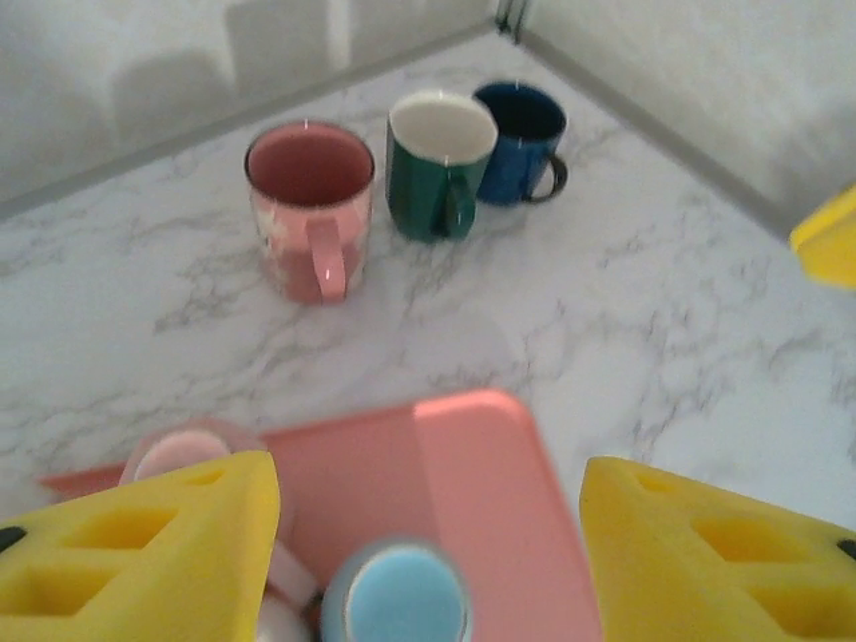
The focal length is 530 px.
Sorting by position in the frame with the highest in the image listed first, which of the light blue mug at (396, 591) or the handle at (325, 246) comes first?
A) the light blue mug B) the handle
B
Using a camera frame where z increases straight out from the lens, is the z value of the pale pink mug at (310, 170) larger than that of the light blue mug at (396, 591)?
A) yes B) no
A
Were the pale pink mug at (310, 170) moved across to the gripper's other side, would it appear left of the gripper in the image?
A) yes B) no
B
Does reaching the pale pink mug at (310, 170) with the camera take a longer move than reaching the light blue mug at (396, 591)?
A) yes B) no
A
